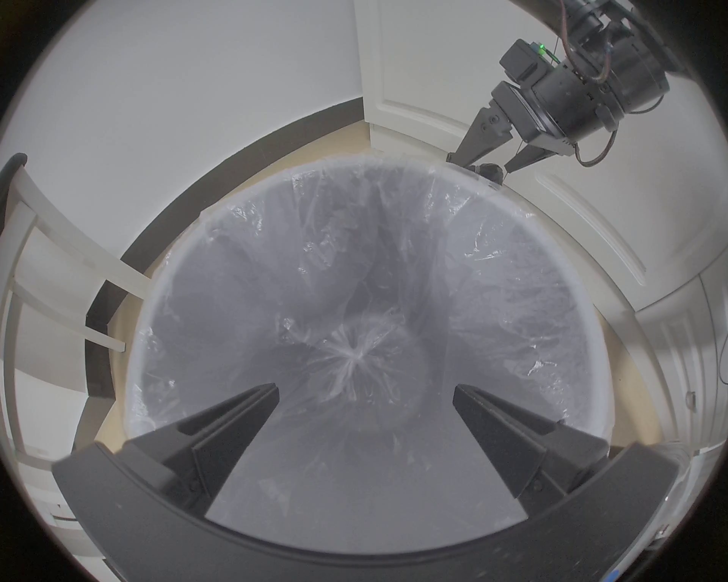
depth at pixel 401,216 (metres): 0.123
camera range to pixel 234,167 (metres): 0.460
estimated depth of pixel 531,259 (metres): 0.083
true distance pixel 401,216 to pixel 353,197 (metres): 0.033
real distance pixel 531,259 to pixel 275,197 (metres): 0.150
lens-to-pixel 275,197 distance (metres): 0.108
